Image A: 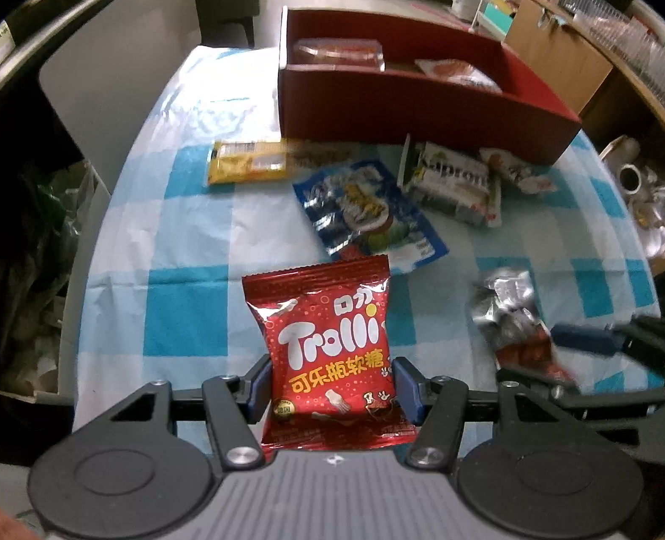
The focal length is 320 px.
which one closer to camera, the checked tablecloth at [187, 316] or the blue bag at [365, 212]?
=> The checked tablecloth
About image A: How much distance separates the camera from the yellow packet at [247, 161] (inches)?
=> 8.6 inches
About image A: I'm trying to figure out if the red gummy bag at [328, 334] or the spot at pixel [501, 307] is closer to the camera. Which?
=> The red gummy bag at [328, 334]
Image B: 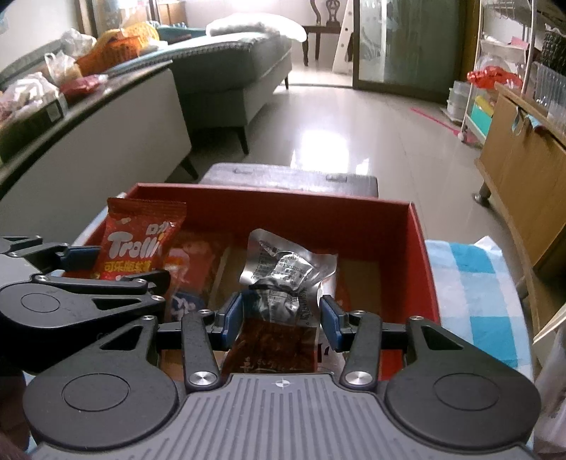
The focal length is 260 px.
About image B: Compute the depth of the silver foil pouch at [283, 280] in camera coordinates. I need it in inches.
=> 5.2 inches
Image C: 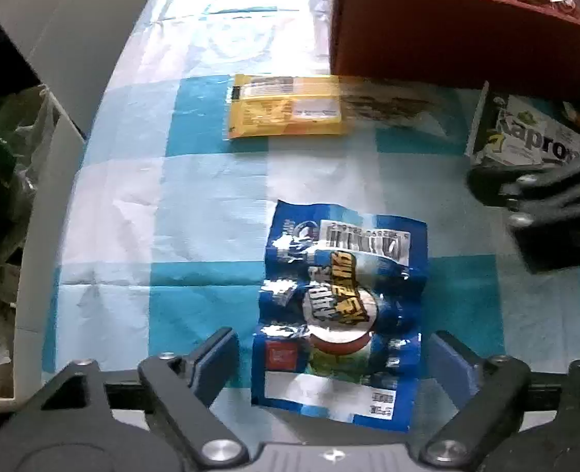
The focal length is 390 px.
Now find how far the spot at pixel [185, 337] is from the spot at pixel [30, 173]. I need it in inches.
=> 8.1 inches
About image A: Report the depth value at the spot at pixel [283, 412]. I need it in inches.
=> 5.0 inches
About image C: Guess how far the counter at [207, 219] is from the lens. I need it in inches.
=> 7.1 inches
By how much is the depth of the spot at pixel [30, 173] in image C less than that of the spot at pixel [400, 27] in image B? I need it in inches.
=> 33.5 inches
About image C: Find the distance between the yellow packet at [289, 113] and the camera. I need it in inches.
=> 7.5 inches
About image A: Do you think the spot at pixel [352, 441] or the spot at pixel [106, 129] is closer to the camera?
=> The spot at pixel [352, 441]
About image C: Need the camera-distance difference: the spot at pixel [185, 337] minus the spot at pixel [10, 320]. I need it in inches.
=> -4.3 inches
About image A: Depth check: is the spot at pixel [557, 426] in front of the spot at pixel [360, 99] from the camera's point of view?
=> Yes
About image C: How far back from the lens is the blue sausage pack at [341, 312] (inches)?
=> 5.8 inches
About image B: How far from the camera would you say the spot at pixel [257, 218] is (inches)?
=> 9.7 inches
